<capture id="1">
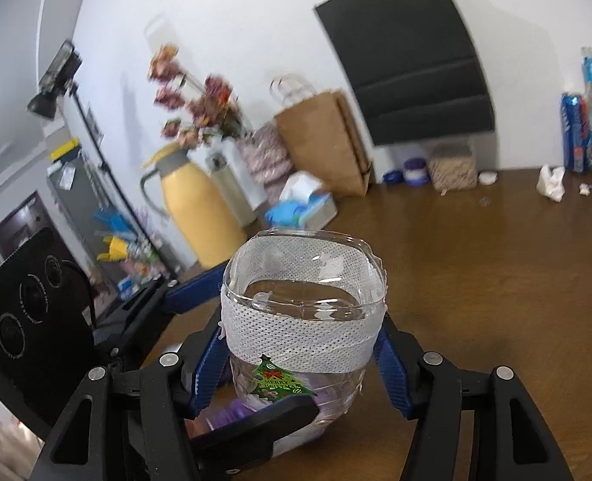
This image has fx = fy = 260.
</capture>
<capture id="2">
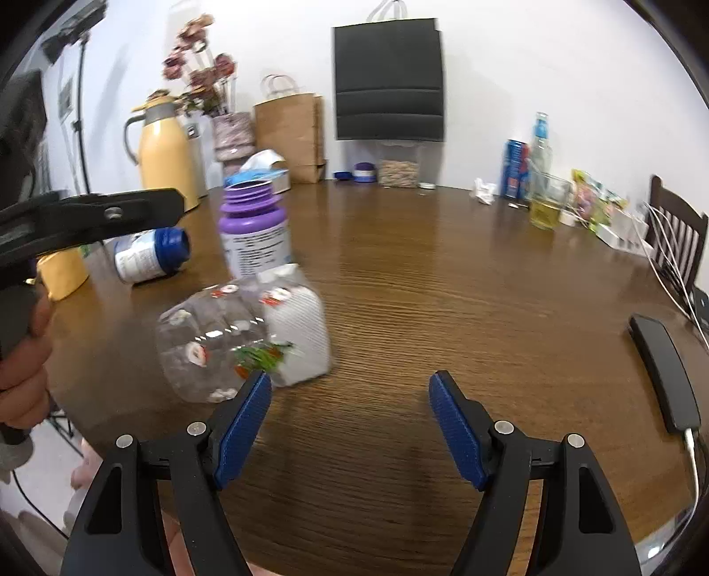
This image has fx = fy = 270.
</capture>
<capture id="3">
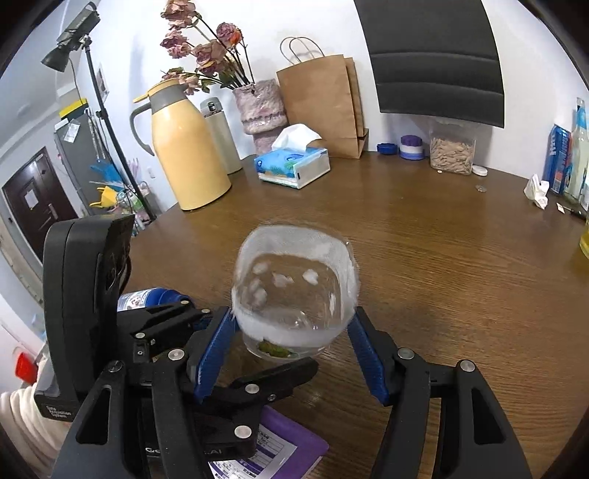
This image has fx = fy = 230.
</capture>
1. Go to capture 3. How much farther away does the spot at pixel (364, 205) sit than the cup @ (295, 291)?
8.6 inches
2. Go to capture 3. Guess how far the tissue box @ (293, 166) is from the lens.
15.7 inches
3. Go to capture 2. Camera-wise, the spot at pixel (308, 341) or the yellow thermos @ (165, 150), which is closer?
the spot at pixel (308, 341)
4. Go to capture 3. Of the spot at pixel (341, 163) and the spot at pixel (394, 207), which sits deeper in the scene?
the spot at pixel (341, 163)
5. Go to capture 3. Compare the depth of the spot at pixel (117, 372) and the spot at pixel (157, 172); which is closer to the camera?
the spot at pixel (117, 372)
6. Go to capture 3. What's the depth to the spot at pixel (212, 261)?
12.6 inches
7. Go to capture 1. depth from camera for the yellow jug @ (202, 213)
22.6 inches
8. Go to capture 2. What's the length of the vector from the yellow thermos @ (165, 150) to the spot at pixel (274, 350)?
24.0 inches
